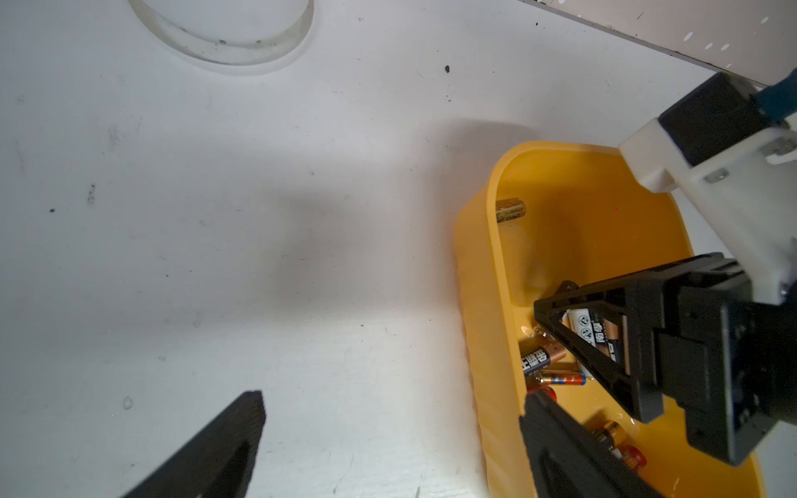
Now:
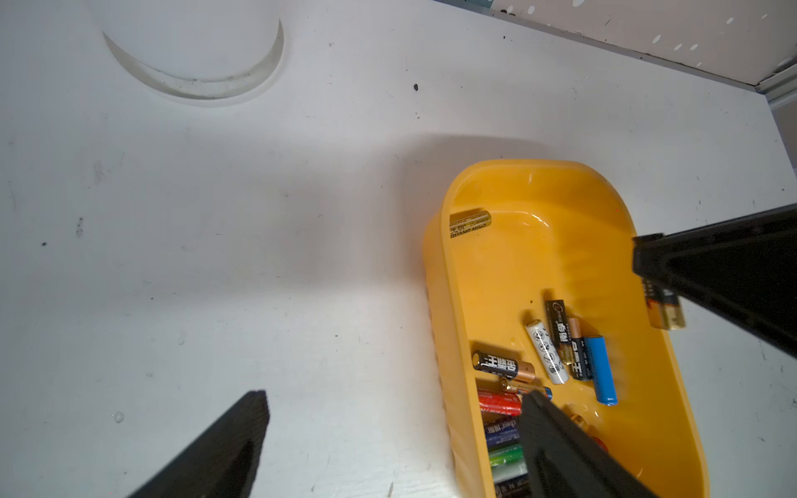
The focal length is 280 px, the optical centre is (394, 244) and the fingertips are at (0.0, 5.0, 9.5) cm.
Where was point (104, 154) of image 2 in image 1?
[118, 117]
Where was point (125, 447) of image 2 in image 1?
[133, 437]
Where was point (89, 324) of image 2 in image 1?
[96, 301]
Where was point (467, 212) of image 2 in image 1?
[503, 201]
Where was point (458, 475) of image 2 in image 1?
[491, 480]
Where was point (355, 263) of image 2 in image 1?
[384, 250]
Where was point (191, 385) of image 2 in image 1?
[205, 373]
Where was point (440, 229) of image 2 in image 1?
[486, 210]
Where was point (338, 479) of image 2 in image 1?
[362, 481]
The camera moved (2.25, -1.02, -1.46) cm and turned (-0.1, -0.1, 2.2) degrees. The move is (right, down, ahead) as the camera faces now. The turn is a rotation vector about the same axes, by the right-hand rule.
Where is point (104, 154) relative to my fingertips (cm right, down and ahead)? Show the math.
Match in image 1: (118, 117)
Lens distortion: small, but non-square pixels can throw off triangulation
Depth ≈ 18.7 cm
Right of the camera ≈ -19.5 cm
Down from the camera ≈ -5.7 cm
From the fingertips = (right, down, depth) - fingertips = (-19.5, -5.7, 18.7) - (0.0, 5.0, 9.5) = (-19.5, -10.7, 9.2) cm
Between the fingers? no
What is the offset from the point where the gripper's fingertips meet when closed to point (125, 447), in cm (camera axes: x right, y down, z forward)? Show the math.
Match in image 1: (133, 437)
Lens distortion: small
Corrected for the turn = (133, 437) rotated by (0.1, 0.1, -2.2) degrees = (142, 446)
Shift in x = 142 - 125 = 17 px
Pixels from centre = 142 - 394 = -252 px
Depth = (focal length * move right - pixels from centre * move ahead) / shift = (280 * 2.25 - (-252) * (-1.46)) / 17 = (630 - 367.92) / 17 = 262.08 / 17 = 15.4 cm
Right of the camera ≈ -14.9 cm
Down from the camera ≈ 10.6 cm
From the fingertips = (right, down, depth) - fingertips = (-14.9, 10.6, 15.4) - (0.0, 5.0, 9.5) = (-14.9, 5.6, 5.9) cm
Between the fingers? no
